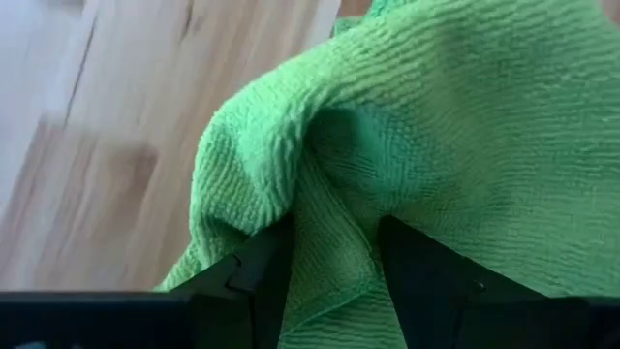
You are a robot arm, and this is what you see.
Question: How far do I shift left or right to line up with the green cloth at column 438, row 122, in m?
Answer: right 0.025

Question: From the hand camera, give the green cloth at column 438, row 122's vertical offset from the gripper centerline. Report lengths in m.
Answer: up 0.040

